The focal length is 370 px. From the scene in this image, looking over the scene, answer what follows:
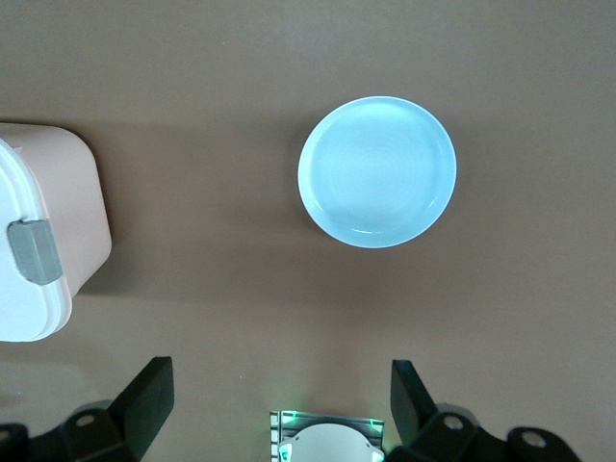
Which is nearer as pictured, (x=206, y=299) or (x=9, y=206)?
(x=9, y=206)

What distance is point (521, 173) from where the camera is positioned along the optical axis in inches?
17.38

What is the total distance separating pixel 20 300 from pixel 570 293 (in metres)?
0.664

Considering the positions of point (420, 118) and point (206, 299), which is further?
point (206, 299)

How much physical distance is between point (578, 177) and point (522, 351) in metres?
0.268

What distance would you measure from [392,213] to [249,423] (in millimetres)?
467

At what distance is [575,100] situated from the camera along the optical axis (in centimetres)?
40.3

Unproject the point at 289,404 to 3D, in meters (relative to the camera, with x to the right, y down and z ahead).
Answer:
(-0.036, 0.295, 0.635)

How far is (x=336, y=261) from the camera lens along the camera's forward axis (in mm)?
509

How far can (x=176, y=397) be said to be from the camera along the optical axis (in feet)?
2.133

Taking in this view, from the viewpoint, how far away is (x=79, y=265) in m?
0.422

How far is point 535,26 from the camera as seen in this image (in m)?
0.377

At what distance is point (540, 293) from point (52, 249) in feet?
1.934

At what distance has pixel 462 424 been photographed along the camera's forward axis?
0.102 metres

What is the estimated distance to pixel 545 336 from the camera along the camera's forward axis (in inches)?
21.09

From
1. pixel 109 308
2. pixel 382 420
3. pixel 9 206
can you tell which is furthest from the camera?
pixel 382 420

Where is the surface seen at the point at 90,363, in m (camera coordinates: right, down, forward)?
(-0.375, 0.224, 0.630)
